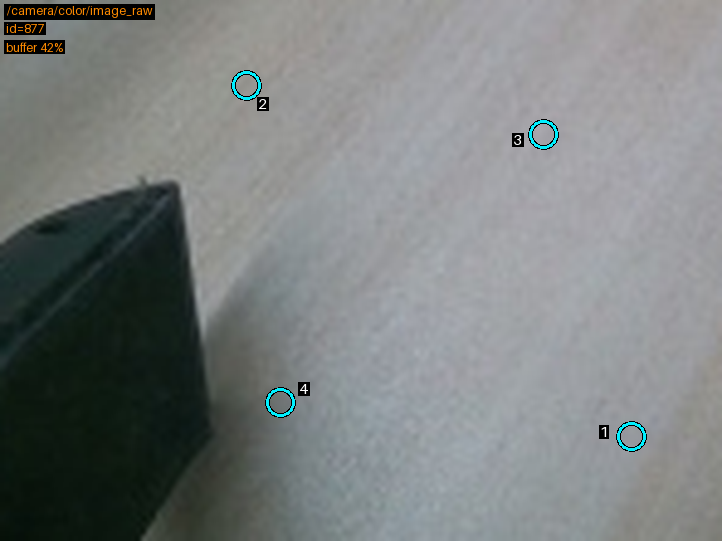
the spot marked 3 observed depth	4.9 inches
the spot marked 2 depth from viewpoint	5.2 inches
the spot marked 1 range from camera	4.4 inches
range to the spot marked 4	4.4 inches
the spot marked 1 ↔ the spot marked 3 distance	1.5 inches
